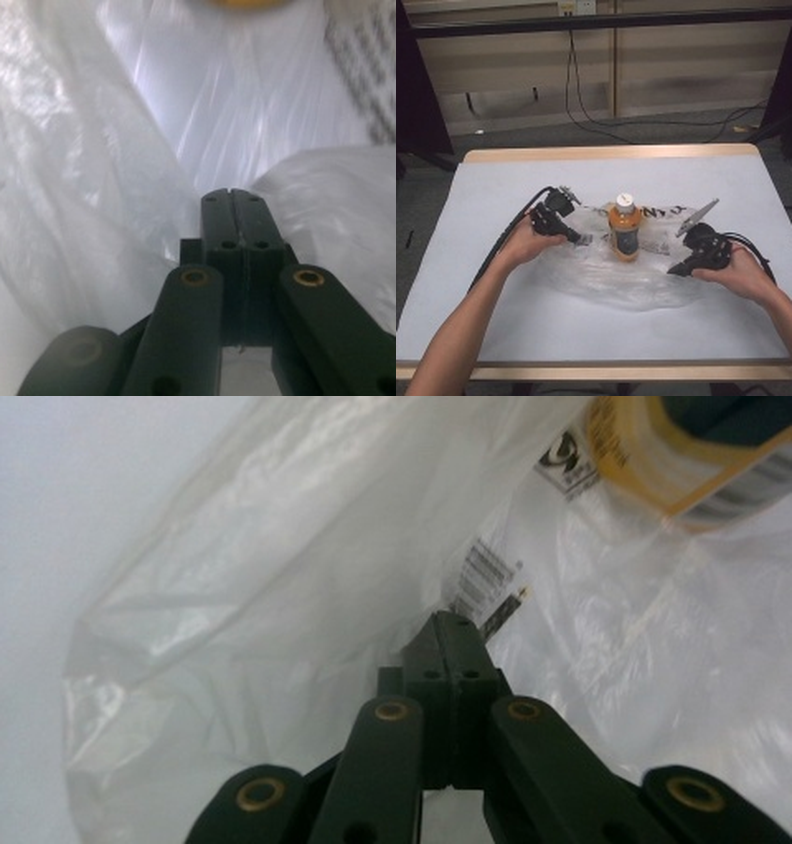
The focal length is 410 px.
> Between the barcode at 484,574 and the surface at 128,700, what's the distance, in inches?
~4.6 inches
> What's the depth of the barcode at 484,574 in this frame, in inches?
~5.3 inches
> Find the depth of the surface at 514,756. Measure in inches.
~2.4 inches
